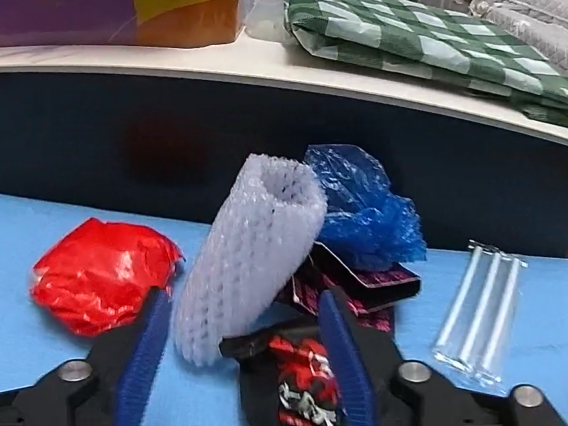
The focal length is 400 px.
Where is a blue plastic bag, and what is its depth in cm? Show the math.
Location: (363, 207)
Opposite edges: (355, 146), (376, 271)
Size in the image = sqrt((376 - 355)^2 + (271 - 146)^2) = 127 px
True size: about 6.4 cm
Depth = focal length * true size / size in the image = 400 * 6.4 / 127 = 20.2 cm
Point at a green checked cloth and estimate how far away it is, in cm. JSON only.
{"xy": [428, 45], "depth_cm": 20.4}
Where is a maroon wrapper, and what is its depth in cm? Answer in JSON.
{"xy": [376, 288], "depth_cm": 18.4}
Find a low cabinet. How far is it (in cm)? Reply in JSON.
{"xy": [182, 136], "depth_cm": 22.2}
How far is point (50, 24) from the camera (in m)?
0.22
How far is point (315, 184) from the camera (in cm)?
16.4
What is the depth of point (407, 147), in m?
0.21
